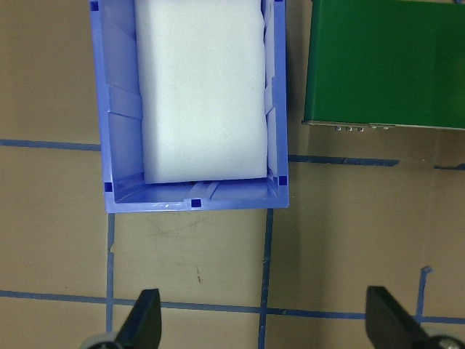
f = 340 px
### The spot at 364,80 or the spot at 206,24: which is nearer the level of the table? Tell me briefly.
The one that's lower is the spot at 206,24.

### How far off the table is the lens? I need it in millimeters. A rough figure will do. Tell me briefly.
The lens's height over the table is 504 millimetres.

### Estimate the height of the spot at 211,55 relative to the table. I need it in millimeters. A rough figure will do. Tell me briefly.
Relative to the table, the height of the spot at 211,55 is 36 millimetres.

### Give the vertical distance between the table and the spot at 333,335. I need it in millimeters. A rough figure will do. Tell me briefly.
The spot at 333,335 is 0 millimetres above the table.

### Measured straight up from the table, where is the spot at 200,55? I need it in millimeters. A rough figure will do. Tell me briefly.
Measured up from the table, the spot at 200,55 is at 36 millimetres.

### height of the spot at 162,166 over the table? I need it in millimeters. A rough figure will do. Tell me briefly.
The spot at 162,166 is 39 millimetres above the table.

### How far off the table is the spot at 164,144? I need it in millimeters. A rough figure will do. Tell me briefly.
Measured up from the table, the spot at 164,144 is at 38 millimetres.

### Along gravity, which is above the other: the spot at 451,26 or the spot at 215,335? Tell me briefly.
Of the spot at 451,26 and the spot at 215,335, the spot at 451,26 is higher.

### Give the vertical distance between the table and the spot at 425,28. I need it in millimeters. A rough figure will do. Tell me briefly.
Relative to the table, the height of the spot at 425,28 is 69 millimetres.

